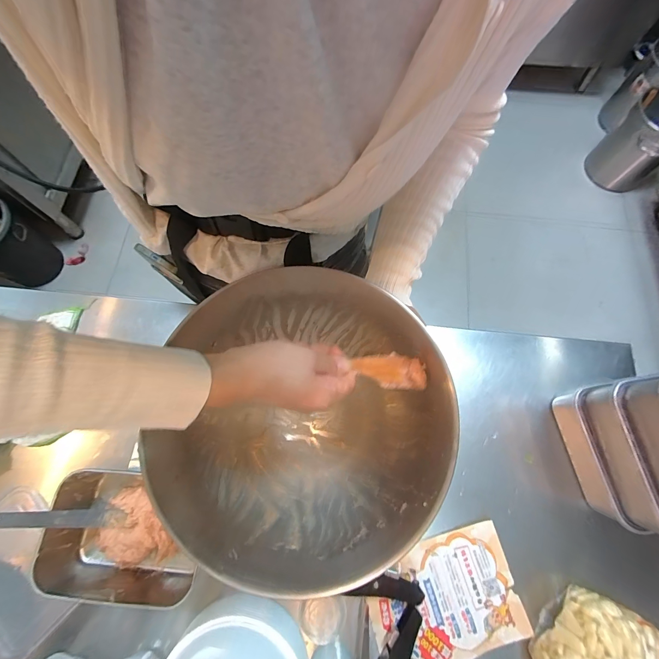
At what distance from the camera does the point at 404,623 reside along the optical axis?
39.2 centimetres

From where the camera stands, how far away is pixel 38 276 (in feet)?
4.164

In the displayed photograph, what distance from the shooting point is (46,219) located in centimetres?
126.6

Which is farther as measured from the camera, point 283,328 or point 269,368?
point 283,328

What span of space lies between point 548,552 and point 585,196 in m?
2.029

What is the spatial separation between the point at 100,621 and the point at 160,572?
0.166m

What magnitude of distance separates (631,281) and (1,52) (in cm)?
275.8

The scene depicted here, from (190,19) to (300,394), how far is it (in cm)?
21.1

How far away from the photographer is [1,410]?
131mm

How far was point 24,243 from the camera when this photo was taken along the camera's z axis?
1.203 m

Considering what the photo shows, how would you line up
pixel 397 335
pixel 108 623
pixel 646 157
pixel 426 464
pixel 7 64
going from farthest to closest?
pixel 646 157
pixel 7 64
pixel 108 623
pixel 397 335
pixel 426 464

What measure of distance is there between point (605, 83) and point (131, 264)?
2795mm

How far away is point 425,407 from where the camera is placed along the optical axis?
0.324 m

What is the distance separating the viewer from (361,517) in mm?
341

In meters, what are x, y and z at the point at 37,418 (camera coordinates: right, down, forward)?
(-0.132, 0.040, 0.140)

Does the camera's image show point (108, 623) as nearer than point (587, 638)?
No

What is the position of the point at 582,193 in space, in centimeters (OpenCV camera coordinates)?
(144.4, -77.7, 177.5)

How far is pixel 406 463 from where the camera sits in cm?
34.6

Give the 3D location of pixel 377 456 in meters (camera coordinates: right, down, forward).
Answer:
(0.061, 0.162, 0.396)

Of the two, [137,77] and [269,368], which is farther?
[269,368]

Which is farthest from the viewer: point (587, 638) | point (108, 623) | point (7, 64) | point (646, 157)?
point (646, 157)

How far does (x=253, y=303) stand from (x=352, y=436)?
229 mm

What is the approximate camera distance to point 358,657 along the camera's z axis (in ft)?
1.252
